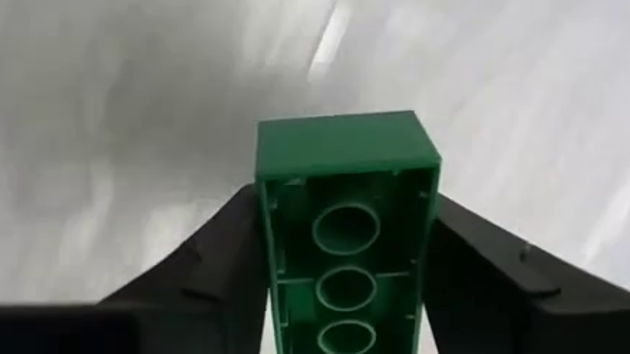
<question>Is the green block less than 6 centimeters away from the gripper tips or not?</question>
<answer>Yep</answer>
